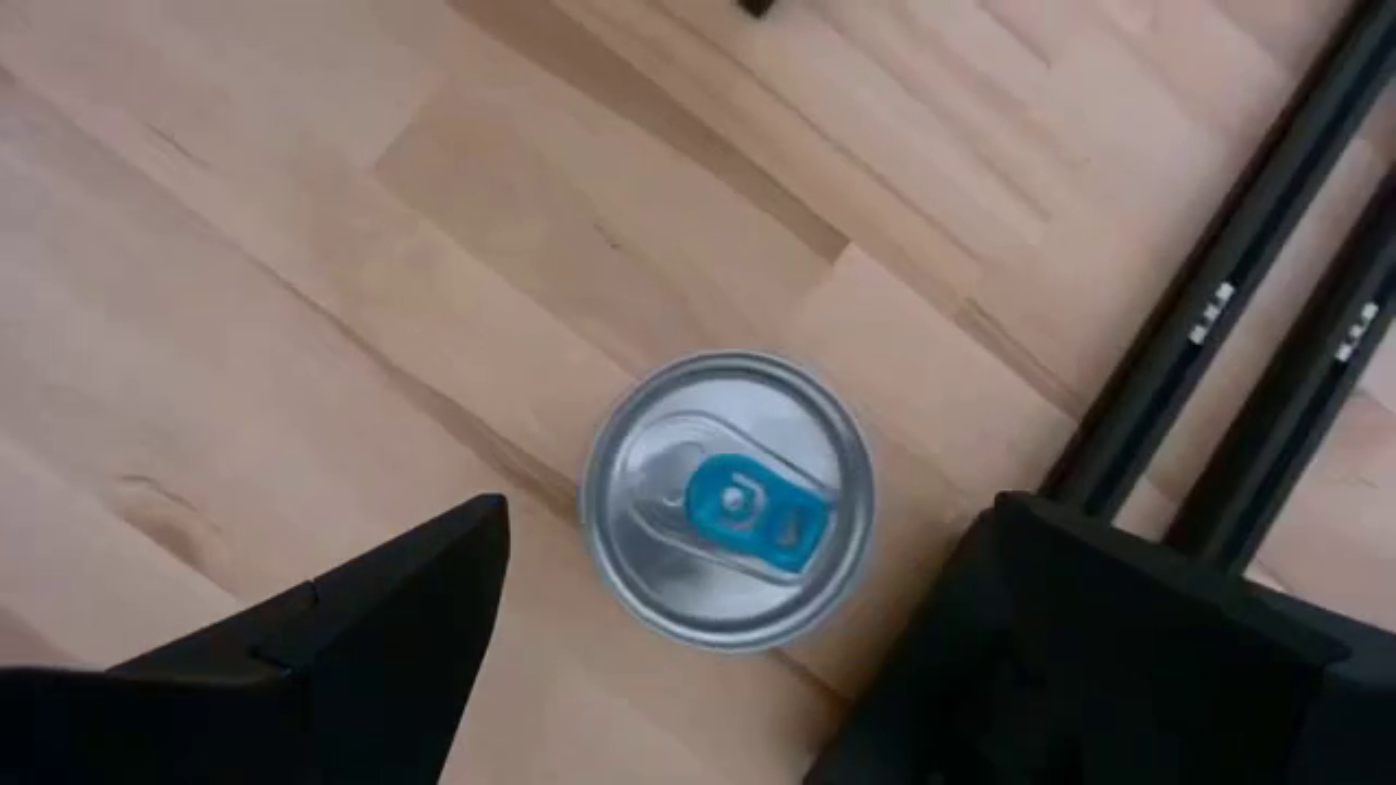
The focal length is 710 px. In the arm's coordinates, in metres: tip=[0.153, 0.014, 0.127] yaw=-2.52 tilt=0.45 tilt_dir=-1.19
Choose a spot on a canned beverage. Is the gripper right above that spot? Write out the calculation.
Canned beverage: at (729, 491)
Spot straight below the gripper: (676, 478)
Gap right in the image ≈ 0.019 m
Gap up in the image ≈ -0.004 m
Image right, in the arm's axes = (cos(yaw), sin(yaw)) = (cos(-2.52), sin(-2.52)) = (-0.813, -0.582)
Image up, in the arm's axes = (-sin(yaw), cos(yaw)) = (0.582, -0.813)
Move = gap right × image right + gap up × image up = 0.019 × (-0.813, -0.582) + (-0.004) × (0.582, -0.813) = (-0.018, -0.008) m
New position = tip + move = (0.153, 0.014) + (-0.018, -0.008) = (0.135, 0.006) m
Distance to move = √((-0.018)² + (-0.008)²) = 0.01970 m
Lined up (within 0.02 m)? 0.01970 < 0.02, so yes
